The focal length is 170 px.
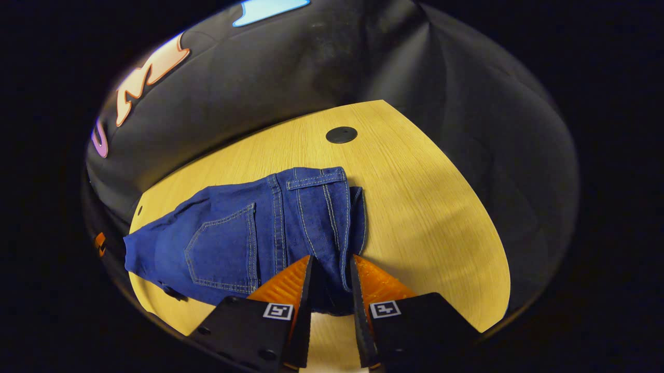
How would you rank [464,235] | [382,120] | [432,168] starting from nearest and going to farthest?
[464,235], [432,168], [382,120]

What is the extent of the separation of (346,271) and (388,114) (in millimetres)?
302

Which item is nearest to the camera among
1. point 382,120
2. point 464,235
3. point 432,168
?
point 464,235

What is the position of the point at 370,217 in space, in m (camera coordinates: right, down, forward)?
(0.038, 0.031, 0.166)

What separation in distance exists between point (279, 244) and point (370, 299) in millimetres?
104

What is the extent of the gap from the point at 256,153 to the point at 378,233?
249 millimetres

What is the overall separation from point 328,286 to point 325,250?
0.035m

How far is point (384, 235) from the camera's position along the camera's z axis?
5.95 inches

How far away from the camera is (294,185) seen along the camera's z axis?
6.90 inches

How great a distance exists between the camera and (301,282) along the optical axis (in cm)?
9.0

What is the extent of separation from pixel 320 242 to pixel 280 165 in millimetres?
156

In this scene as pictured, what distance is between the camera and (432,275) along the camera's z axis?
11.6 cm

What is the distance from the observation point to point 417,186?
0.594 ft

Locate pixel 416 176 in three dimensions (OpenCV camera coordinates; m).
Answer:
(0.105, -0.020, 0.190)

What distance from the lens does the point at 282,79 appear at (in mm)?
221

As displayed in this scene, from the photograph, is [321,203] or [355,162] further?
[355,162]

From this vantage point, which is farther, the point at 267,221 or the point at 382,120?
the point at 382,120

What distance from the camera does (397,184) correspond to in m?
0.187

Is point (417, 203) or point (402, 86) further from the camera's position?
point (402, 86)

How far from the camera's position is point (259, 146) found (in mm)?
281

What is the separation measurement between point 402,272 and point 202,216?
25.9 cm

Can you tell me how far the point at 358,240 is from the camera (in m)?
0.143

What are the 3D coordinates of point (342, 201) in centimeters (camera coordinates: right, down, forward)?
(0.8, 1.1, 15.5)
